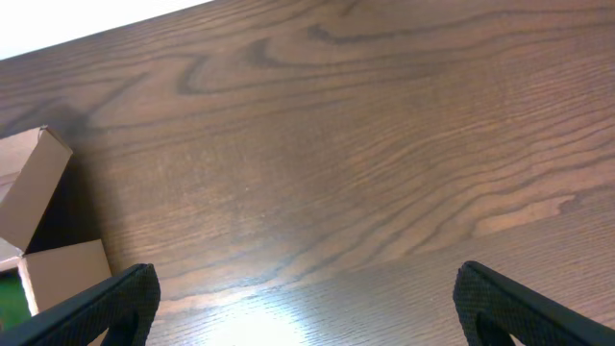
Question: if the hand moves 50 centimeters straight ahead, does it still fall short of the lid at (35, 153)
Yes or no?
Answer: no

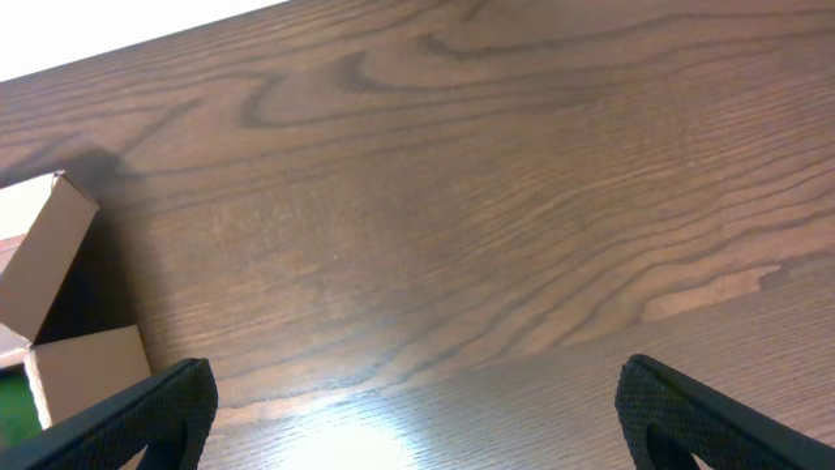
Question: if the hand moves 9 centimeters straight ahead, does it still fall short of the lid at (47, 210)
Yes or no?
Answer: yes

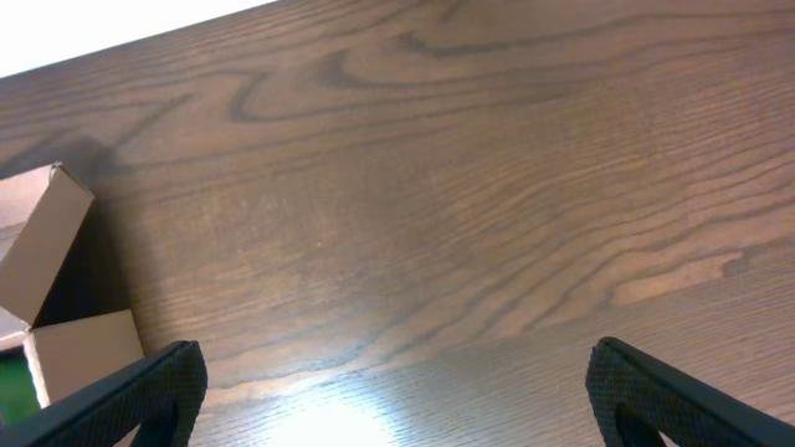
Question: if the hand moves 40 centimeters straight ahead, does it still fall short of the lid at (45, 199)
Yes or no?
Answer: no

